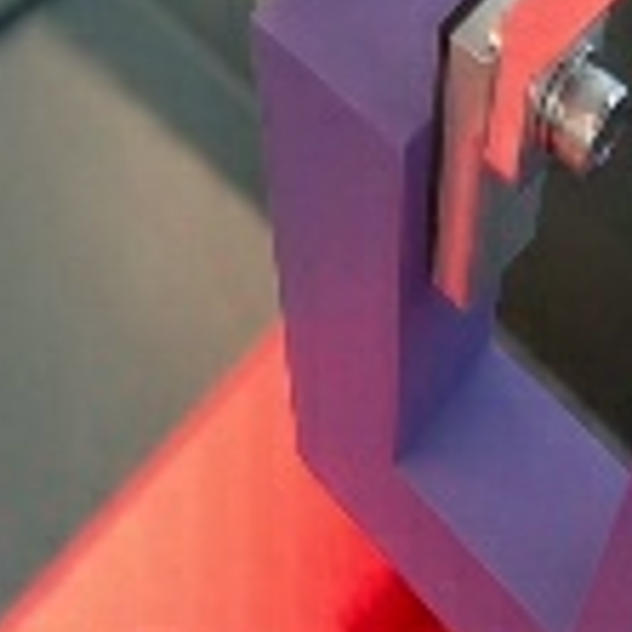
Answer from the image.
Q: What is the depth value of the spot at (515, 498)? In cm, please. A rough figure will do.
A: It's roughly 18 centimeters from the lens.
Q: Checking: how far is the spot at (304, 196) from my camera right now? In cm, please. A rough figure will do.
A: Close to 15 centimeters.
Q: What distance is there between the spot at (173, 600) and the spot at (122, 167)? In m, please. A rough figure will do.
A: roughly 0.18 meters
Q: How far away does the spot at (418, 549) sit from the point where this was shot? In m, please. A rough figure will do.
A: 0.19 meters, roughly.
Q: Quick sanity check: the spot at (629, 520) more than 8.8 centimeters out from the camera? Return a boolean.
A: true
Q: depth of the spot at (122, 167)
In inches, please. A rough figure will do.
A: 15 inches from the camera.
